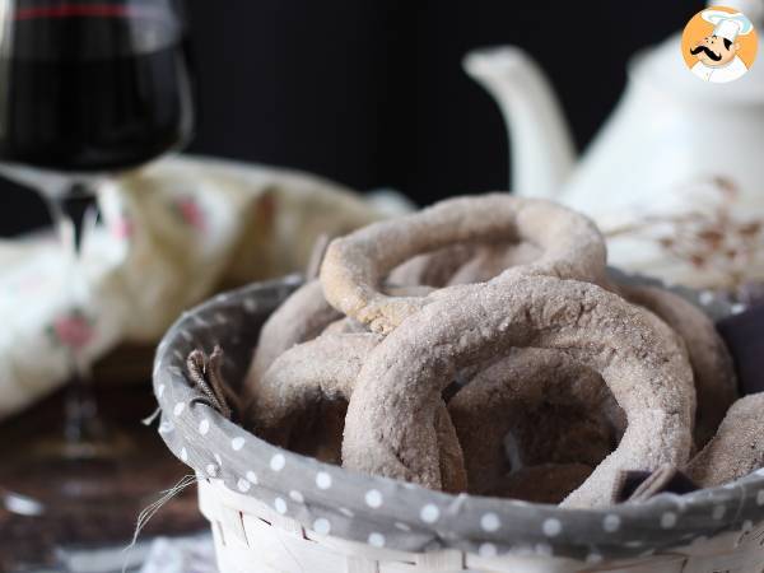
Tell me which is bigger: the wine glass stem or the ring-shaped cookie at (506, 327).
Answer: The wine glass stem is the larger one.
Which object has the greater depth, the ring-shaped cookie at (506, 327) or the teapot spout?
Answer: That would be the teapot spout.
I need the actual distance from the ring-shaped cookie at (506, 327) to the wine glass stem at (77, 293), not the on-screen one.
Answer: Best guess: 26.7 centimeters.
